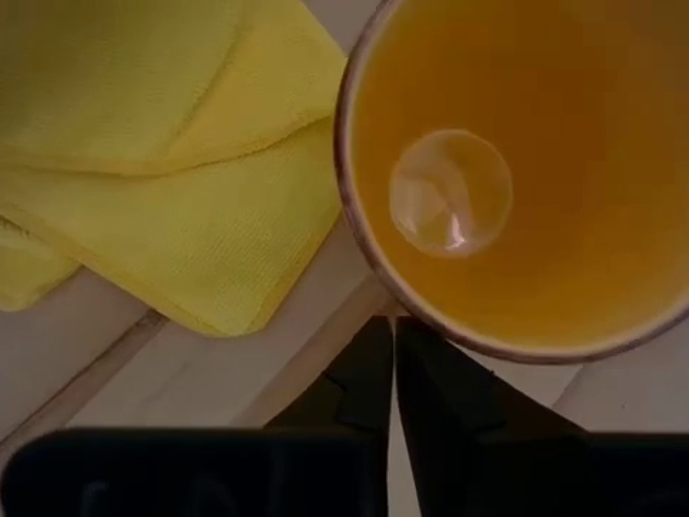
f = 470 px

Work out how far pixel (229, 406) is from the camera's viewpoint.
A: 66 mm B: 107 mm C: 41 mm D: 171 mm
D
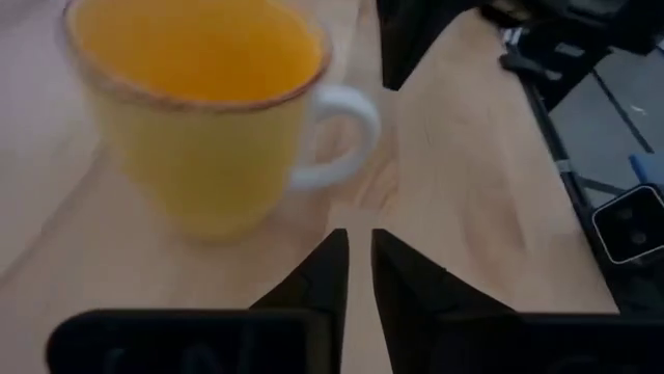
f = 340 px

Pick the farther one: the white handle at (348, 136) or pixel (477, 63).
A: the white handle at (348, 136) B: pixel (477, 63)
B
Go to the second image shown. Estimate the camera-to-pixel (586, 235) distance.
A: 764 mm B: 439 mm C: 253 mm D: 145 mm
C
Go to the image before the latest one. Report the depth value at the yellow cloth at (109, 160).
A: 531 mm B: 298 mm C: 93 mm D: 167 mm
D
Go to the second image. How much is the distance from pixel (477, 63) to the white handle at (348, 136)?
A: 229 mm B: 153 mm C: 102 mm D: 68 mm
A
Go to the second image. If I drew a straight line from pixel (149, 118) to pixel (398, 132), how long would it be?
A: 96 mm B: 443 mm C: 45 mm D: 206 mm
D
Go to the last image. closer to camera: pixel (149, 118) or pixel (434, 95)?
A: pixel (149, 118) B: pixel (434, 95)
A
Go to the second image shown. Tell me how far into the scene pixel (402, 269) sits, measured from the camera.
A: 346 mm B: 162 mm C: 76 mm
C
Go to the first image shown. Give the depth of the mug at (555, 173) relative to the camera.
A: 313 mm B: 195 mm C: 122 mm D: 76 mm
C
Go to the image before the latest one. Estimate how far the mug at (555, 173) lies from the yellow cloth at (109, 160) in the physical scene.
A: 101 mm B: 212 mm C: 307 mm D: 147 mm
D
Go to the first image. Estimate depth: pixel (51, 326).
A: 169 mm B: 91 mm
A
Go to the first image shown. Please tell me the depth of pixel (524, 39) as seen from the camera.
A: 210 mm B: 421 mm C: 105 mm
C
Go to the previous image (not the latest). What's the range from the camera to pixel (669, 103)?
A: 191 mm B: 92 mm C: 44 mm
B
